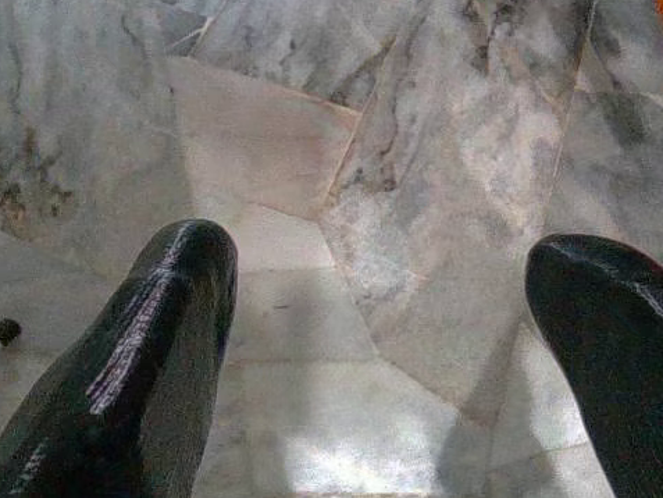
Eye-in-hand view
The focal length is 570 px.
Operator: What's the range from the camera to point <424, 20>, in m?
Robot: 0.928 m
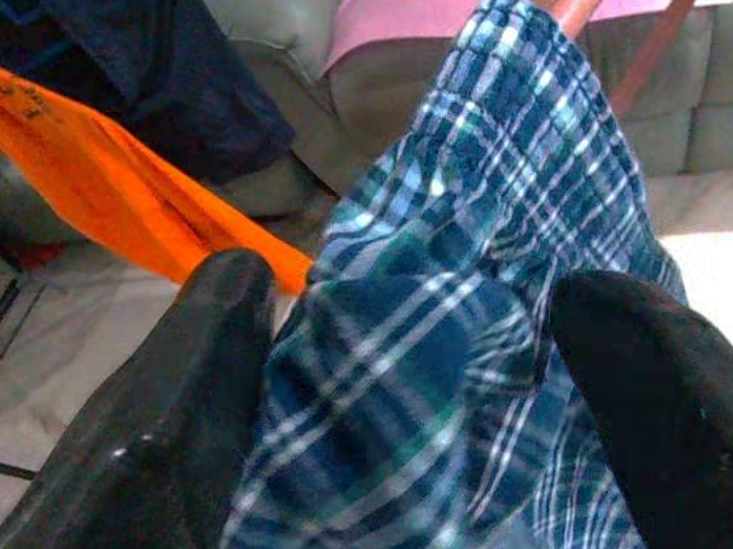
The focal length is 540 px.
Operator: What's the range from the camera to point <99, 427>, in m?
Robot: 0.061 m
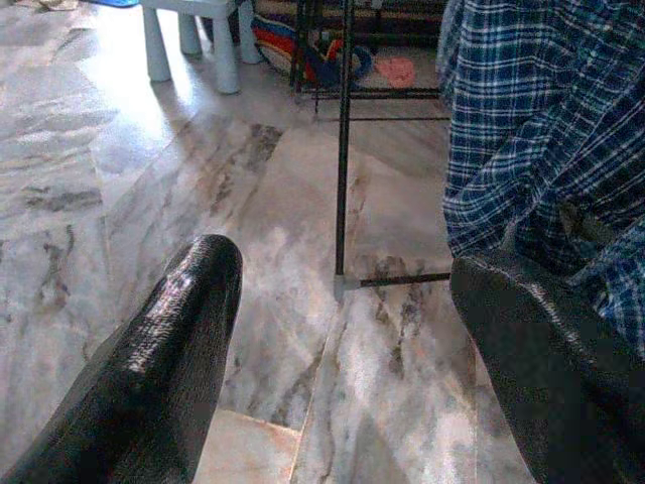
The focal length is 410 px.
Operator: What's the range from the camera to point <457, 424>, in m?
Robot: 0.726 m
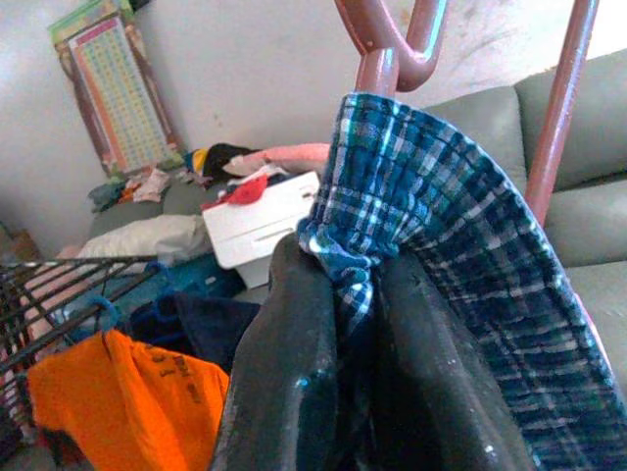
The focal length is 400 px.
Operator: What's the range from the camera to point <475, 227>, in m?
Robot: 0.081 m
